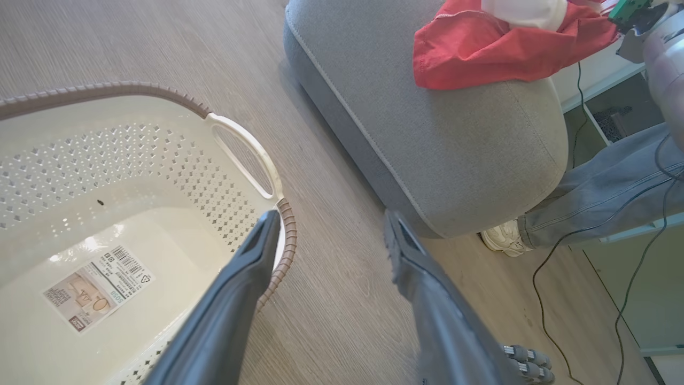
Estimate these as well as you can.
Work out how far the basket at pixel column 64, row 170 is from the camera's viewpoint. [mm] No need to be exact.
That's 247 mm.
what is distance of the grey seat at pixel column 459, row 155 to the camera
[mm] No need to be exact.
About 416 mm.
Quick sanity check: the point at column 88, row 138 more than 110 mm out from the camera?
yes
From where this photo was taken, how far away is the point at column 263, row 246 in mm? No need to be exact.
Estimated at 84 mm.
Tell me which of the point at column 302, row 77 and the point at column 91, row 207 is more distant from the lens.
That's the point at column 302, row 77.
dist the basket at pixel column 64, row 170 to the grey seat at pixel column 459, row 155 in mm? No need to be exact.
My estimate is 494 mm.
